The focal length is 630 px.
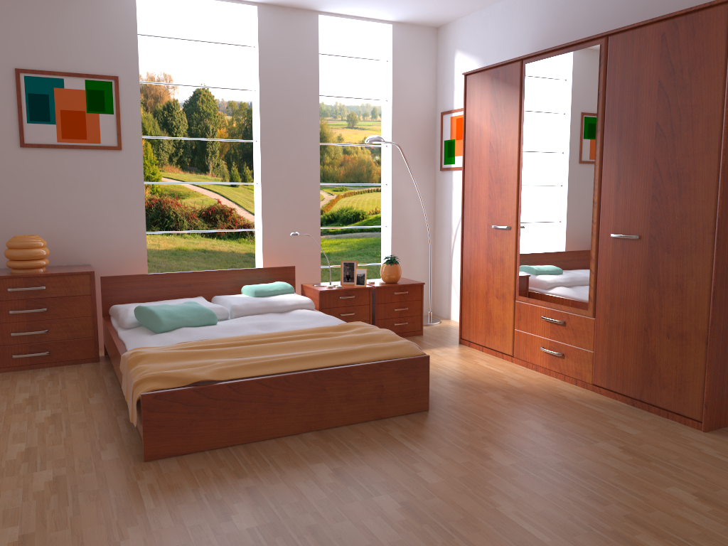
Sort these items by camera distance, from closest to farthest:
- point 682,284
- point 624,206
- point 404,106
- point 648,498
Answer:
point 648,498, point 682,284, point 624,206, point 404,106

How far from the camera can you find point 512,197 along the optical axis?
4142 mm

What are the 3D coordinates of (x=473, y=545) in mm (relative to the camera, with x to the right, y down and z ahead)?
(353, 882, 2040)

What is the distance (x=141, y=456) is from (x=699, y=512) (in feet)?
7.28

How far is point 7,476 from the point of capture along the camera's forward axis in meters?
2.54

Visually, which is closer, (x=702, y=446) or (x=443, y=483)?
(x=443, y=483)

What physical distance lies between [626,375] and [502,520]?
1556 mm

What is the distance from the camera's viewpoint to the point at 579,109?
3.59 meters

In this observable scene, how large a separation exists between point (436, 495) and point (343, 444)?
2.01ft

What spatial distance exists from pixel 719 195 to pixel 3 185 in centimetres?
428

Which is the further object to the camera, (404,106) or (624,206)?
(404,106)

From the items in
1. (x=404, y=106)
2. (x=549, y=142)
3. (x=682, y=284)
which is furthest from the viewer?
(x=404, y=106)

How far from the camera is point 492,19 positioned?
4.94 metres

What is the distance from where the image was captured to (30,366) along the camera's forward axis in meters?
4.07

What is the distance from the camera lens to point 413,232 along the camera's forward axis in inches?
226

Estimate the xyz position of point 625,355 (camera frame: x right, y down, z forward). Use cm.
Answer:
(141, 44, 340)

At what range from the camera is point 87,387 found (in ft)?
12.2

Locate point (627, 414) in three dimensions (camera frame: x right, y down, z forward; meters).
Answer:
(1.36, 0.73, 3.25)

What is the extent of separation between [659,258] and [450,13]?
2968mm

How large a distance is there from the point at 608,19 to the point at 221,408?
3.28 m

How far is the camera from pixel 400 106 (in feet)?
18.1

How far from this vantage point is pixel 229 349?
3216 millimetres

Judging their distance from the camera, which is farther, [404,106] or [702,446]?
[404,106]
